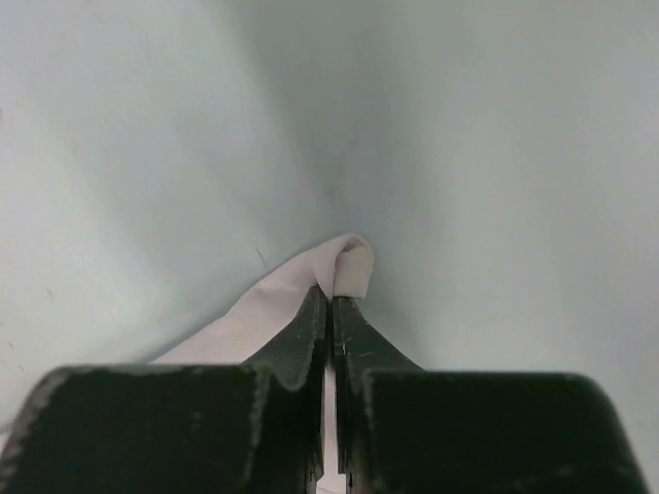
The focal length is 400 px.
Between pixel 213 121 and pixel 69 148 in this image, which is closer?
pixel 213 121

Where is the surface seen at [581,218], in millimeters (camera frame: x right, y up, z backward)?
(73, 9, -119)

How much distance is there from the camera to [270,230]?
149 millimetres

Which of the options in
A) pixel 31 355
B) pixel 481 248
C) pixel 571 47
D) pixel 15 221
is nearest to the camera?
pixel 571 47

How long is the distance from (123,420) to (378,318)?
123 mm

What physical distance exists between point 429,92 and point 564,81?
0.036 m

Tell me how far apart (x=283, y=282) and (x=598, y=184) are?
10.6 cm

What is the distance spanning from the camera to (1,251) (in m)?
0.193

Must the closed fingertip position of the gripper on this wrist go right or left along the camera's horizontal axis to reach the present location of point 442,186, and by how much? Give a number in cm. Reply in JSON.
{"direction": "right", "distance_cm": 3.5}

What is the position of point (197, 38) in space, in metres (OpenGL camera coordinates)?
(-0.045, 0.069, -0.131)

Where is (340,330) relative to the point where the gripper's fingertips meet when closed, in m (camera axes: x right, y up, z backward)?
(0.003, -0.003, 0.051)

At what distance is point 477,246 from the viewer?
0.130 m

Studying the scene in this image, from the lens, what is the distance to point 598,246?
0.120m

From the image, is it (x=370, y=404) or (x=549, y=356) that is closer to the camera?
(x=370, y=404)

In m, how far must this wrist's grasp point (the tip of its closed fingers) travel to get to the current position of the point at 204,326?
0.063

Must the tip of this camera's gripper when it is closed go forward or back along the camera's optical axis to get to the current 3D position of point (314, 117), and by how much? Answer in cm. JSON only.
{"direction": "back", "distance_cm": 2.0}

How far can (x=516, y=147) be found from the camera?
117mm

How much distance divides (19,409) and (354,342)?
25.4 cm

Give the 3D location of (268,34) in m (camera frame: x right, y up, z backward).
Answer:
(-0.021, 0.067, -0.124)

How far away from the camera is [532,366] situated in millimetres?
139

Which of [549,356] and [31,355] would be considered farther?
[31,355]

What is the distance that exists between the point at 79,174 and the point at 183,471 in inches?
6.71

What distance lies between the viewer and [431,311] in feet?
0.468

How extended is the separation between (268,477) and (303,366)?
39 mm

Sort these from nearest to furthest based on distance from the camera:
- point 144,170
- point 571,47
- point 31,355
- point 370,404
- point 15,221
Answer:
point 370,404, point 571,47, point 144,170, point 15,221, point 31,355

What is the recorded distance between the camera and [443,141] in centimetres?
12.2

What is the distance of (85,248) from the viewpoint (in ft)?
0.582
